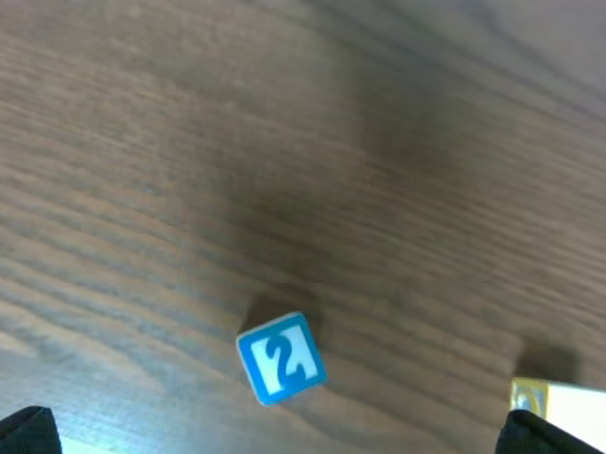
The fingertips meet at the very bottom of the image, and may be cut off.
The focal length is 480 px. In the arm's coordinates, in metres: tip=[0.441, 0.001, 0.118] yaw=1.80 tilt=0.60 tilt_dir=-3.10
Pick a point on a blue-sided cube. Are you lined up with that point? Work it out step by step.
Blue-sided cube: at (277, 348)
Spot straight below the gripper: (235, 375)
Offset right in the image ~ 0.016 m
Offset up in the image ~ 0.014 m
Image right, in the arm's axes = (cos(yaw), sin(yaw)) = (cos(1.80), sin(1.80)) = (-0.227, 0.974)
Image up, in the arm's axes = (-sin(yaw), cos(yaw)) = (-0.974, -0.227)
Move = offset right * image right + offset up * image up = 0.016 * (-0.227, 0.974) + 0.014 * (-0.974, -0.227) = (-0.017, 0.012) m
Target = tip + move = (0.441, 0.001) + (-0.017, 0.012) = (0.424, 0.013) m
Length of the move = sqrt((-0.017)**2 + 0.012**2) = 0.021 m
Lined up (within 0.02 m)? 0.021 >= 0.02, so no
